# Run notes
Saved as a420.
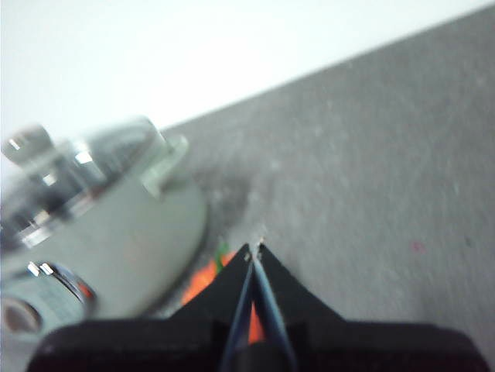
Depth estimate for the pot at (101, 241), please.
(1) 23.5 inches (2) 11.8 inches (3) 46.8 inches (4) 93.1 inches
(2) 11.8 inches
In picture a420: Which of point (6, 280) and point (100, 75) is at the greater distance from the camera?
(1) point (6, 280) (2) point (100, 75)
(2) point (100, 75)
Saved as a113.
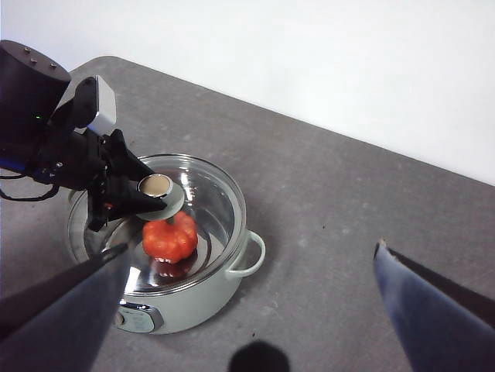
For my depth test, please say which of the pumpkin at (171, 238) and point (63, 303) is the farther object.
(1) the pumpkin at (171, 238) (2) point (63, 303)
(1) the pumpkin at (171, 238)
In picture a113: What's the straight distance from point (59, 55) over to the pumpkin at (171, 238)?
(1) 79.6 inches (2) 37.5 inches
(2) 37.5 inches
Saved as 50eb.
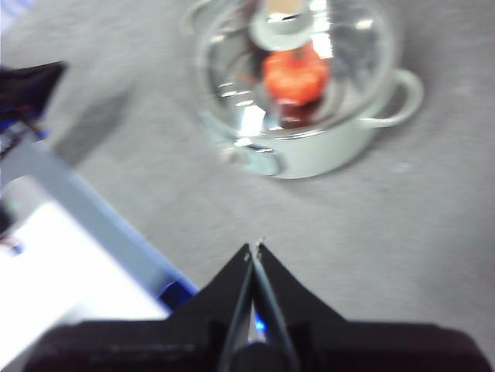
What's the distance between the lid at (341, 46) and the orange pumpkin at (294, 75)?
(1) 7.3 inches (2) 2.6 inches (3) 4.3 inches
(3) 4.3 inches
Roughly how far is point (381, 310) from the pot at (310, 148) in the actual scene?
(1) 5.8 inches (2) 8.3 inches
(2) 8.3 inches
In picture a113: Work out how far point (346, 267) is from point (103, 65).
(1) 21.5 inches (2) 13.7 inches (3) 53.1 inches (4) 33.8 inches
(4) 33.8 inches
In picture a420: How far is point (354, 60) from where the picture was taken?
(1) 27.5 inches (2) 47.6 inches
(1) 27.5 inches
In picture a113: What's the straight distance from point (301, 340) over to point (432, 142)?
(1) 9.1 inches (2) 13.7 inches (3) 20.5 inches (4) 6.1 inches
(3) 20.5 inches
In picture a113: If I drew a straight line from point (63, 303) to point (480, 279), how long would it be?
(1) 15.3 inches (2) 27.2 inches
(2) 27.2 inches
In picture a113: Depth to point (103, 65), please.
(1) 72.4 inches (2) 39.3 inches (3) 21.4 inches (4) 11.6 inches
(2) 39.3 inches
